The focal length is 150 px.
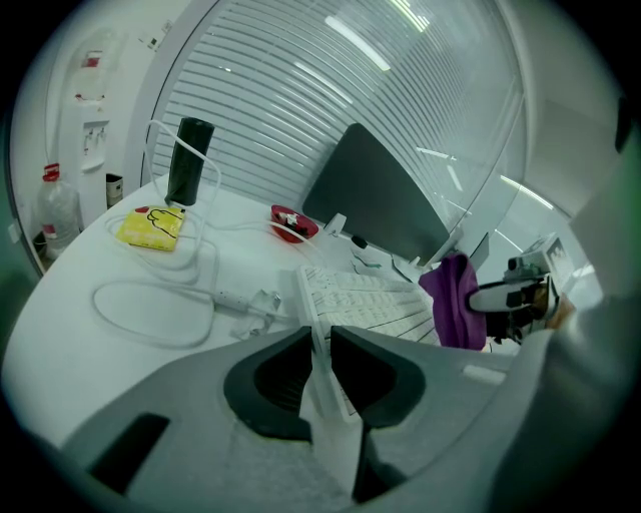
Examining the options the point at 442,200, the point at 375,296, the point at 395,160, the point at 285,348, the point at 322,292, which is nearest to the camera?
the point at 285,348

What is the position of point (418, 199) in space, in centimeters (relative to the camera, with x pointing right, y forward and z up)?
(32.0, 43.1, 18.0)

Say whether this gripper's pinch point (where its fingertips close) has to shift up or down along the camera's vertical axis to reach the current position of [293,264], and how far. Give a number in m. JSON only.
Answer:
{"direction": "up", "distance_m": 0.040}

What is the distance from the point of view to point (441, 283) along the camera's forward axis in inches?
6.63

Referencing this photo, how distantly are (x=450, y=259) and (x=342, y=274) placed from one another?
141mm

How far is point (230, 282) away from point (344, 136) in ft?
1.066

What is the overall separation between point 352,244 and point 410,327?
11.39 inches

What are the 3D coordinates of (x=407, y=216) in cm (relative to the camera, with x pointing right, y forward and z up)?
(29.5, 46.9, 12.9)

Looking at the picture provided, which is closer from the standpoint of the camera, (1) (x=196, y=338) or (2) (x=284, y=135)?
(1) (x=196, y=338)

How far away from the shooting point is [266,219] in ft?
0.895

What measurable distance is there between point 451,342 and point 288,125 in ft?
1.543

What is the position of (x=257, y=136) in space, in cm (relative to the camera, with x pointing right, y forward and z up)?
(-13.0, 25.4, 24.5)

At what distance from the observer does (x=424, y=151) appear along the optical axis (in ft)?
1.280

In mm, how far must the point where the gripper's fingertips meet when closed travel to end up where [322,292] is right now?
30

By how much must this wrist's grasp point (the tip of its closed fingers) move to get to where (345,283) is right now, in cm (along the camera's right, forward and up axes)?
(1.8, 4.8, 2.3)

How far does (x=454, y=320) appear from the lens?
0.145 metres

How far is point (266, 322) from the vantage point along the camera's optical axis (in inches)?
4.82

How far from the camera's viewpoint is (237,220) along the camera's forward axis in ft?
0.724

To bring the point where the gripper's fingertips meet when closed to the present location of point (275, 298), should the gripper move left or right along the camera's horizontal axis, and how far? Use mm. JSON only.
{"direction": "left", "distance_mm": 53}

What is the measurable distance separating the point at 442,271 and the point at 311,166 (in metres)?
0.338

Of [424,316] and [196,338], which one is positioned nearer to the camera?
[196,338]

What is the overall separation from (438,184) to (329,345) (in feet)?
2.353

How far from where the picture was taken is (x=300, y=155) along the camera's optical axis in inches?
12.16

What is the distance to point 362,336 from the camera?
0.262ft

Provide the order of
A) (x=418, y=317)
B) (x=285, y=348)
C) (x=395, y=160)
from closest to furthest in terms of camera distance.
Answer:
(x=285, y=348) < (x=418, y=317) < (x=395, y=160)

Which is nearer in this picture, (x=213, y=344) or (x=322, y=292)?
(x=213, y=344)

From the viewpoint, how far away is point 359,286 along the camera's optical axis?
168mm
